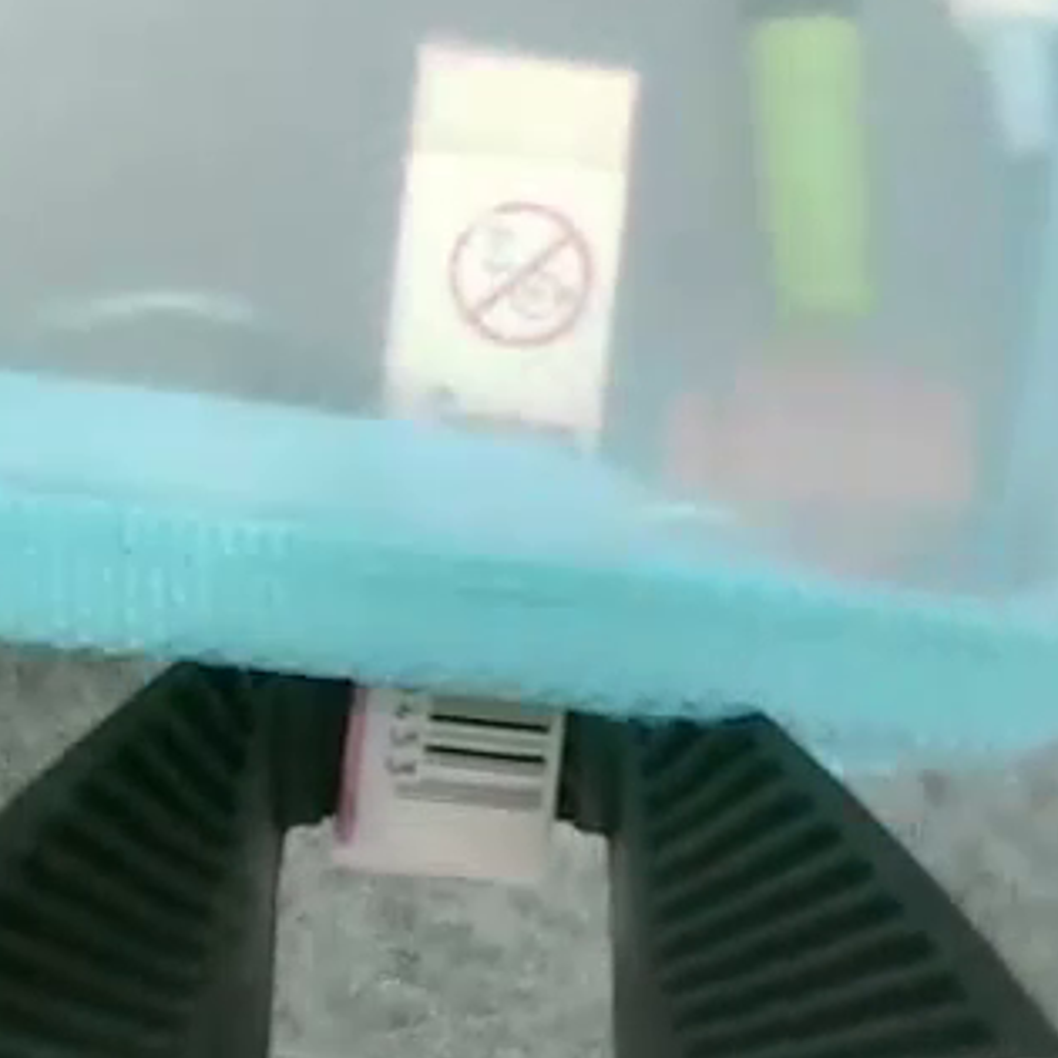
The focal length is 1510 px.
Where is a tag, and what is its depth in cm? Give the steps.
Position in the image: (451, 770)
Edge pixels: (341, 778), (555, 800)
Size in pixels = √((555 - 341)² + (800 - 778)²) = 215 px
Physical size ≈ 1.7 cm
Depth = focal length · physical size / size in pixels = 1510 · 1.7 / 215 = 11.9 cm
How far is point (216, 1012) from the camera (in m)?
0.088
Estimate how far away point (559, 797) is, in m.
0.117
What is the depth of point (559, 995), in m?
0.238
